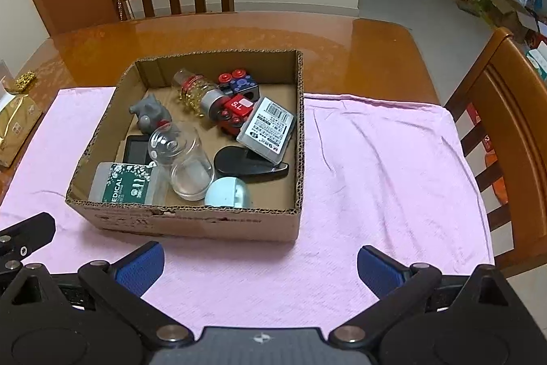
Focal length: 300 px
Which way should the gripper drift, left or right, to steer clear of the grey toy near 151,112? Right.
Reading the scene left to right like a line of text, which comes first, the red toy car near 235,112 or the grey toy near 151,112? The grey toy.
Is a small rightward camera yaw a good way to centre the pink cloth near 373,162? Yes.
